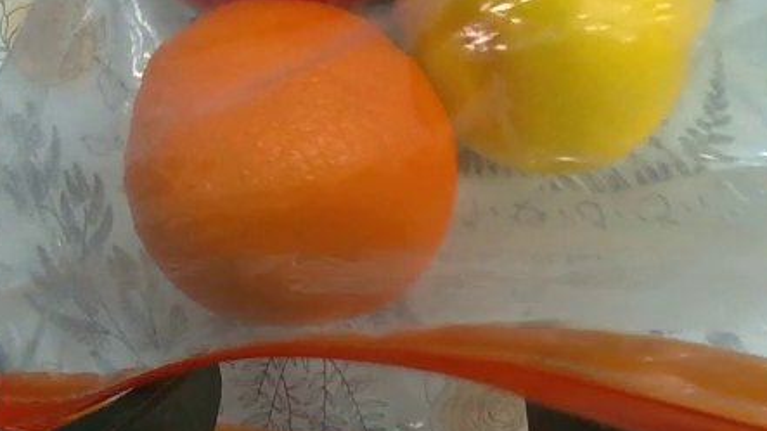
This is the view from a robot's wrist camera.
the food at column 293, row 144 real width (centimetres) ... 6.5
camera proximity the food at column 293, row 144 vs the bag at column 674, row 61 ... food
